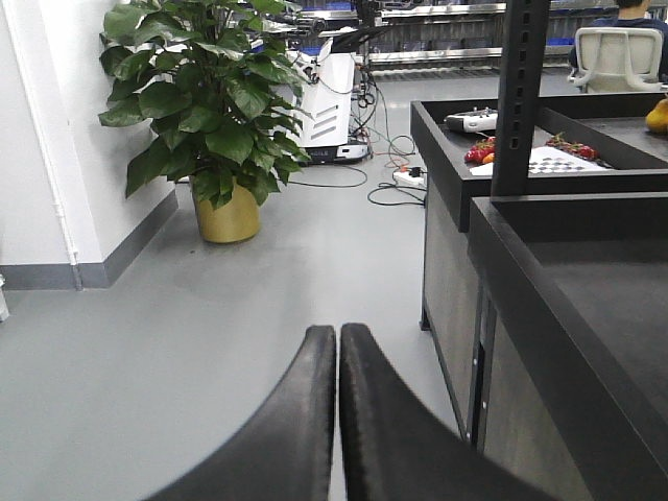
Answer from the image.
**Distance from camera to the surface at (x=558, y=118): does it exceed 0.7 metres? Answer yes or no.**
yes

